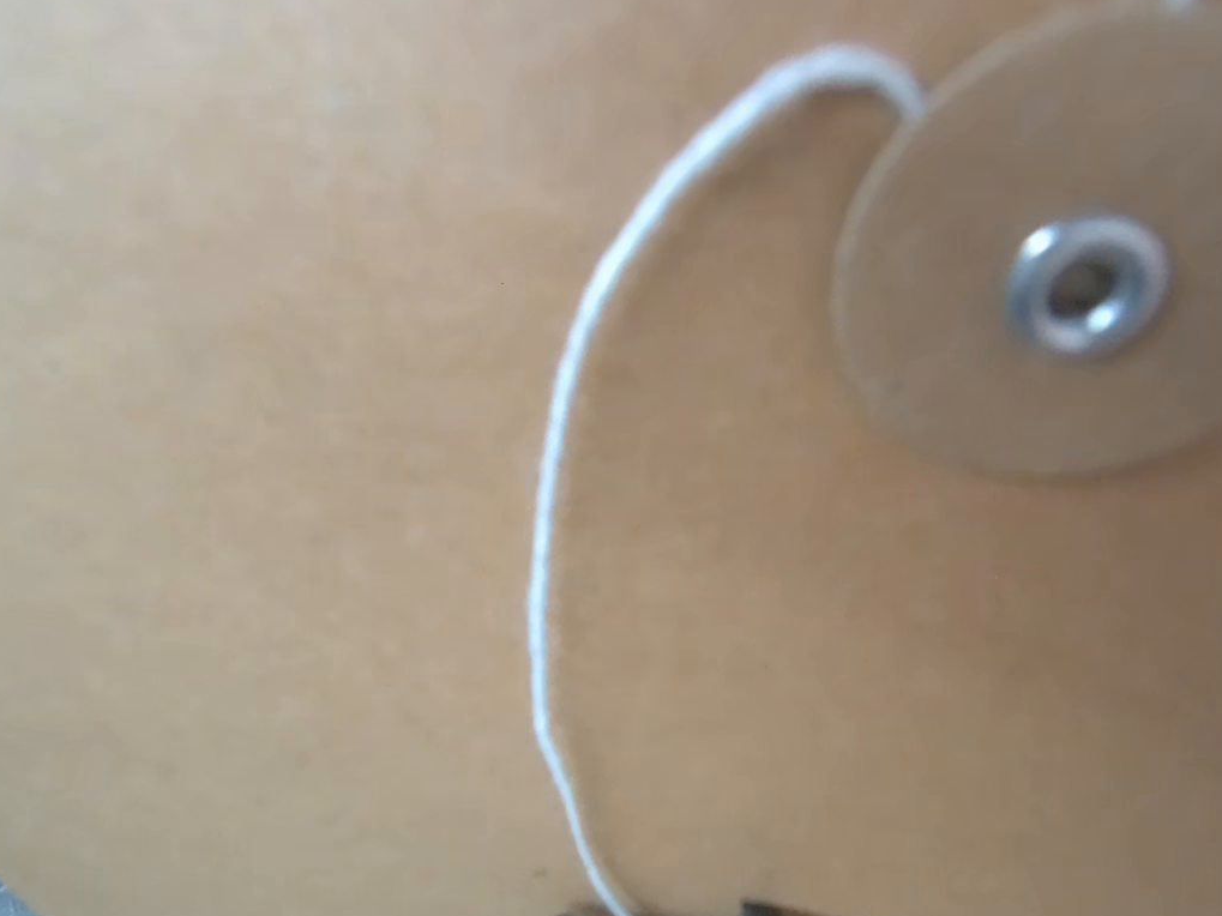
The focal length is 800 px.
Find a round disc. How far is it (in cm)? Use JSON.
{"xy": [1153, 114], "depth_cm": 4.8}
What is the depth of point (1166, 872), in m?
0.077
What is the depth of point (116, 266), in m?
0.064
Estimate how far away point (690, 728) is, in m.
0.081
